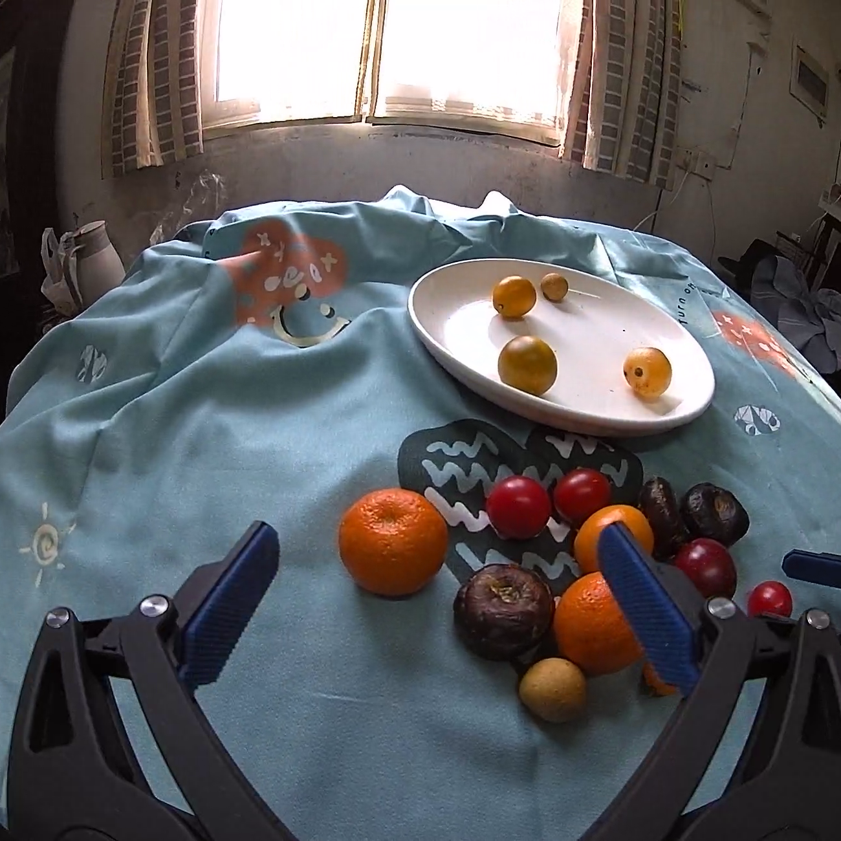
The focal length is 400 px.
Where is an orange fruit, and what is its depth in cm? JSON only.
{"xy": [391, 532], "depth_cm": 14.8}
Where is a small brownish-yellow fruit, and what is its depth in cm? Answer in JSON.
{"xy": [647, 366], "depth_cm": 25.7}
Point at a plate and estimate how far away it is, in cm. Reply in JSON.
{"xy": [600, 322], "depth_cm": 36.3}
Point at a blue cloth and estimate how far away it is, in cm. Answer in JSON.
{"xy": [172, 416], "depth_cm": 20.5}
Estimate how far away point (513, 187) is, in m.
1.002
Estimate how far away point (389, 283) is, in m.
0.378
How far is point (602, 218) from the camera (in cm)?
106.5
